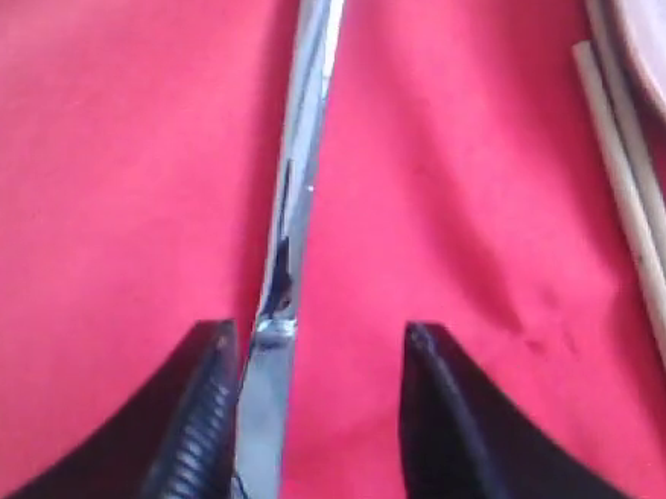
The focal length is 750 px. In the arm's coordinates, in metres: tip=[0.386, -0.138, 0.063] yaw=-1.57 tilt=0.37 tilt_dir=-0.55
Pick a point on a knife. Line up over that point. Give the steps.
Knife: pixel (300, 136)
Going straight down, the gripper lands at: (265, 281)
Gap right in the image ≈ 0.009 m
Gap up in the image ≈ 0.039 m
Image right, in the arm's axes = (cos(yaw), sin(yaw)) = (cos(-1.57), sin(-1.57)) = (0.001, -1.000)
Image up, in the arm's axes = (-sin(yaw), cos(yaw)) = (1.000, 0.001)
Move = gap right · image right + gap up · image up = 0.009 · (0.001, -1.000) + 0.039 · (1.000, 0.001) = (0.039, -0.009) m
New position = tip + move = (0.386, -0.138) + (0.039, -0.009) = (0.425, -0.147) m
Distance to move = √(0.039² + (-0.009)²) = 0.040 m
Lined up before the move (within 0.02 m)? 0.040 ≥ 0.02, so no
